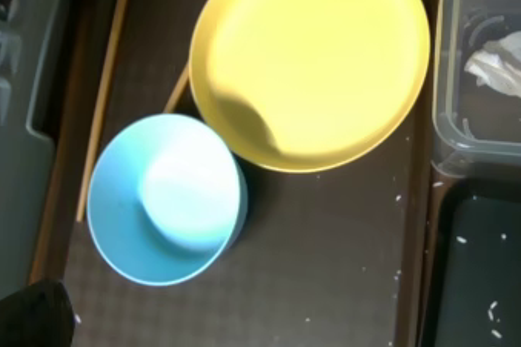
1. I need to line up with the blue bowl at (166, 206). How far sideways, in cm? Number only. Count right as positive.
-11.6
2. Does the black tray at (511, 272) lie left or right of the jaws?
right
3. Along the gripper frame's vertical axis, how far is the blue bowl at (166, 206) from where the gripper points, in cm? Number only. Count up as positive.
-14.0
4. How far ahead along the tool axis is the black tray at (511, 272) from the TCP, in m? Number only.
0.193
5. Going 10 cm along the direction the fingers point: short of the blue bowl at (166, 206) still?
yes
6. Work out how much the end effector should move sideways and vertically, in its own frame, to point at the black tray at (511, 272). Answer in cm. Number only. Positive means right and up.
[13.2, -14.5]
